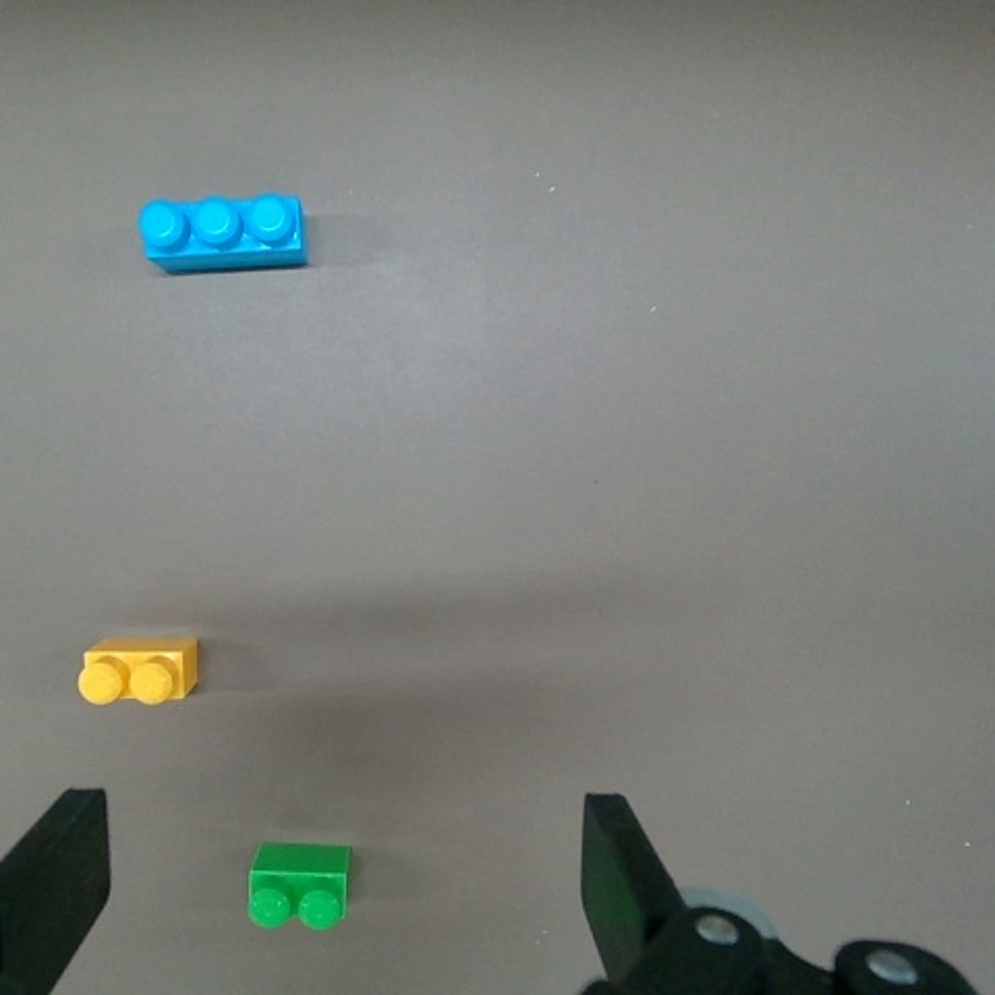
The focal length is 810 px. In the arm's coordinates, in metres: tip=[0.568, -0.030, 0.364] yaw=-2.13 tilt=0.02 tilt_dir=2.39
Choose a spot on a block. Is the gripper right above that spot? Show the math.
Block: at (216, 233)
Going straight down, the gripper lands at: (388, 537)
Error right in the picture ≈ -0.094 m
Error up in the picture ≈ 0.188 m
Picture right, in the arm's axes = (cos(yaw), sin(yaw)) = (cos(-2.13), sin(-2.13)) = (-0.531, -0.848)
Picture up, in the arm's axes = (-sin(yaw), cos(yaw)) = (0.848, -0.531)
Move = error right * picture right + error up * picture up = -0.094 * (-0.531, -0.848) + 0.188 * (0.848, -0.531) = (0.209, -0.020) m
New position = tip + move = (0.568, -0.030) + (0.209, -0.020) = (0.777, -0.050) m
Distance to move = sqrt(0.209^2 + (-0.020)^2) = 0.210 m
Lined up (within 0.02 m)? 0.210 >= 0.02, so no
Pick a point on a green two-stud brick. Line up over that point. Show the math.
Green two-stud brick: at (299, 879)
Going straight down, the gripper lands at: (388, 537)
Error right in the picture ≈ -0.060 m
Error up in the picture ≈ -0.215 m
Picture right, in the arm's axes = (cos(yaw), sin(yaw)) = (cos(-2.13), sin(-2.13)) = (-0.531, -0.848)
Picture up, in the arm's axes = (-sin(yaw), cos(yaw)) = (0.848, -0.531)
Move = error right * picture right + error up * picture up = -0.060 * (-0.531, -0.848) + (-0.215) * (0.848, -0.531) = (-0.150, 0.165) m
New position = tip + move = (0.568, -0.030) + (-0.150, 0.165) = (0.418, 0.135) m
Distance to move = sqrt((-0.150)^2 + 0.165^2) = 0.223 m
Lined up already (within 0.02 m)? 0.223 >= 0.02, so no
